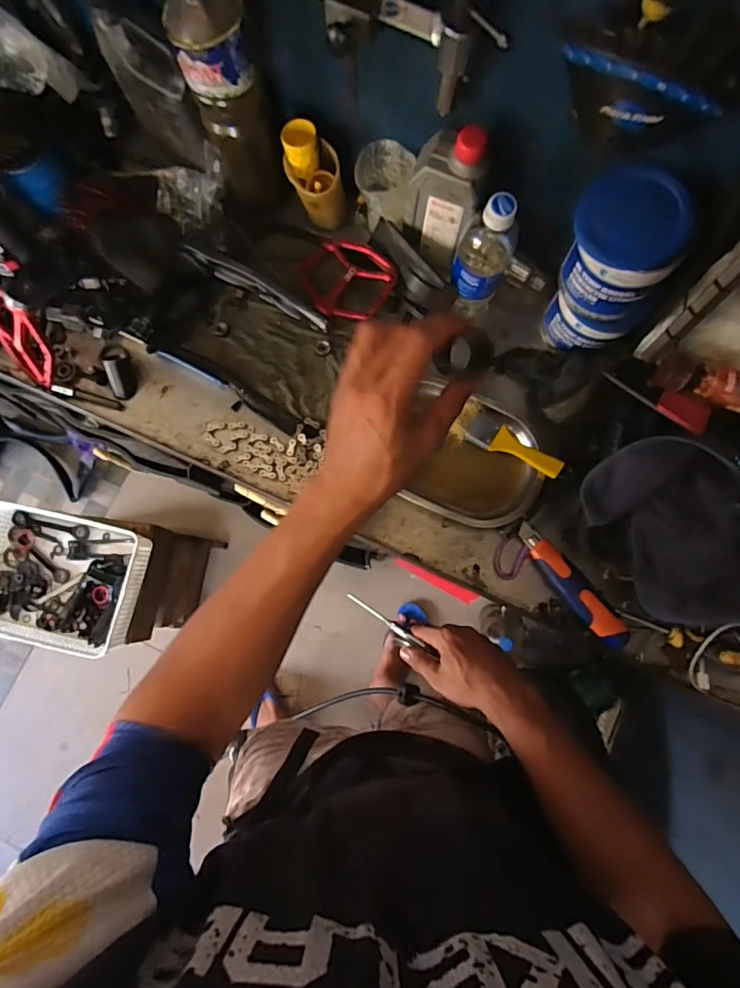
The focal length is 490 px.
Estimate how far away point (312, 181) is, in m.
0.56
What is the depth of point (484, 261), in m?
0.54
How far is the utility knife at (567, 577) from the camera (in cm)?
55.7
